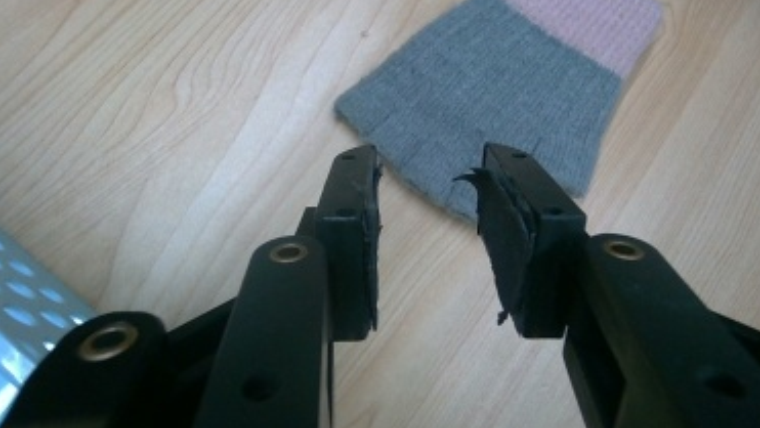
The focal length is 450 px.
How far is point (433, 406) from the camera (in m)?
0.172
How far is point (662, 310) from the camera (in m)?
0.060
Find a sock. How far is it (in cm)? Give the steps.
Location: (507, 76)
Edges: (455, 7), (591, 171)
Size in pixels = sqrt((591 - 455)^2 + (171 - 7)^2) = 213 px
True size ≈ 10.6 cm
Distance = focal length * true size / size in pixels = 450 * 10.6 / 213 = 22.4 cm
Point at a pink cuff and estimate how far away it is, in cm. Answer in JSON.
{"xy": [599, 15], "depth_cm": 23.5}
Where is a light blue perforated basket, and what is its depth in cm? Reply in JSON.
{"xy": [23, 310], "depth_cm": 12.6}
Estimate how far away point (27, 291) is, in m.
0.139
